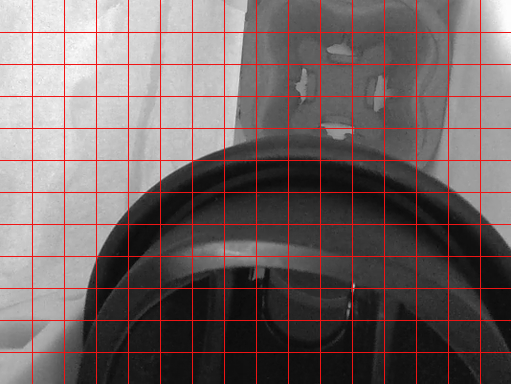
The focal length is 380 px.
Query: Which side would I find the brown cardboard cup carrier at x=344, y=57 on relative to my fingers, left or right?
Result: right
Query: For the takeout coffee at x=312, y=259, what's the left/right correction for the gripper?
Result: right: 0.1 cm
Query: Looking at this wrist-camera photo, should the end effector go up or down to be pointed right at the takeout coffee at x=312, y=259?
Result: up
